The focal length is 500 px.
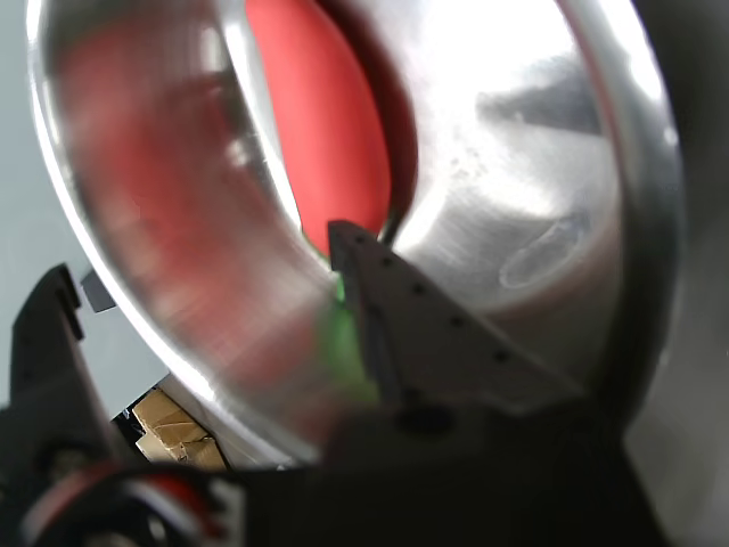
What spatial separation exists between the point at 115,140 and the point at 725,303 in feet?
0.827

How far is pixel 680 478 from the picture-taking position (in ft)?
0.604

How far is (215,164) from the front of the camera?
21.8 centimetres

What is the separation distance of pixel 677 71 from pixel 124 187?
8.49 inches

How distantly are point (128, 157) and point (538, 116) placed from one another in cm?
16.5

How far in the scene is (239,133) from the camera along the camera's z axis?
21.8 centimetres

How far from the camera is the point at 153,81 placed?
0.603 ft

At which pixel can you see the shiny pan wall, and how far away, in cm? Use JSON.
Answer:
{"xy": [535, 205], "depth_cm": 16.1}

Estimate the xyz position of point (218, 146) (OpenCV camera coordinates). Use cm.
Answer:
(-6.3, -6.1, 21.6)

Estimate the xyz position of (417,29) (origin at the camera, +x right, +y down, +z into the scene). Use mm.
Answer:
(22, -85, 150)

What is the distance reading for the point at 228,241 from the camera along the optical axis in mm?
224

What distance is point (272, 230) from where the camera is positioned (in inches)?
9.19

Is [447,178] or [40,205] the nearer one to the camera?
[447,178]

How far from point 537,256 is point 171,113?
164mm

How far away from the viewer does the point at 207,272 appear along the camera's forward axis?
217 millimetres

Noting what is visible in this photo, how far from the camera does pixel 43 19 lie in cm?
12.2

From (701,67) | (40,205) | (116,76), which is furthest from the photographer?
(40,205)

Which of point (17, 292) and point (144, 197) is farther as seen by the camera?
point (17, 292)
